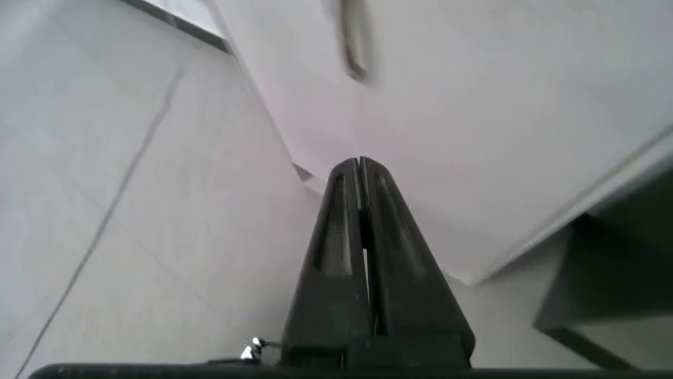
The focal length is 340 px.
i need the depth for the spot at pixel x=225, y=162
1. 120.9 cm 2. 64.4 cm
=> 1.
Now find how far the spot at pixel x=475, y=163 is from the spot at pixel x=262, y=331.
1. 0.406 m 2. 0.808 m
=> 2.
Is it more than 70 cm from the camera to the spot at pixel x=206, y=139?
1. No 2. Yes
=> 2.
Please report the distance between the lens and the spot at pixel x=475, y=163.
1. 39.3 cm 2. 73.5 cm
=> 1.
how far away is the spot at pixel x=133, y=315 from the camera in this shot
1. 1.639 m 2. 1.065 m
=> 2.
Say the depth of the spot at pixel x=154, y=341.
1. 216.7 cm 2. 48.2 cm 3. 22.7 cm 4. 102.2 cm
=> 4.
